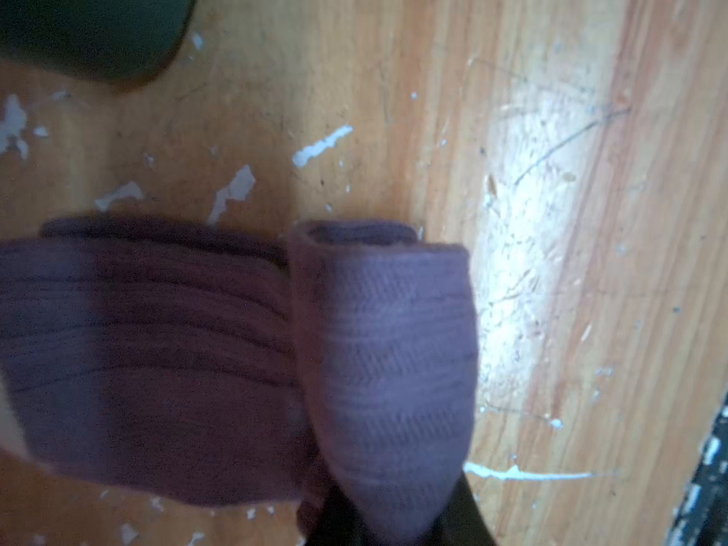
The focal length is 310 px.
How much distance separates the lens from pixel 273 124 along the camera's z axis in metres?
0.088

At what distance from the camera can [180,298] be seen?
96 millimetres

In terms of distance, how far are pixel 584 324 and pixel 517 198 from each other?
46 mm

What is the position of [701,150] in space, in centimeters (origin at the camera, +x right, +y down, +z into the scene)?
(9.9, -3.3, 7.7)

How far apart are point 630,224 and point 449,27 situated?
7.5 cm

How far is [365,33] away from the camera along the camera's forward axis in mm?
80

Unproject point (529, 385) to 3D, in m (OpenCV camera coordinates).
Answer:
(0.057, 0.036, 0.100)

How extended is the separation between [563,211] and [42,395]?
0.537 ft

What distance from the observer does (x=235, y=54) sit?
0.085m

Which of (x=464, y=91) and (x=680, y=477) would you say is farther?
(x=680, y=477)

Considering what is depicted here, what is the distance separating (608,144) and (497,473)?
0.290 ft

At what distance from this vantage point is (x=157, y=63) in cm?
8.4

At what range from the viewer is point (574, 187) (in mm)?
84

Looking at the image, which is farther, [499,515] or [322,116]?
[322,116]

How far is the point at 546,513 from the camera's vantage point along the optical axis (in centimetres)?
11.2

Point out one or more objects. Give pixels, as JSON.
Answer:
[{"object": "purple sock", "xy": [378, 354]}]

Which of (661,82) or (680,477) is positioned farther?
(680,477)

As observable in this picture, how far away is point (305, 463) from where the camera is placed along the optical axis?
0.077 meters
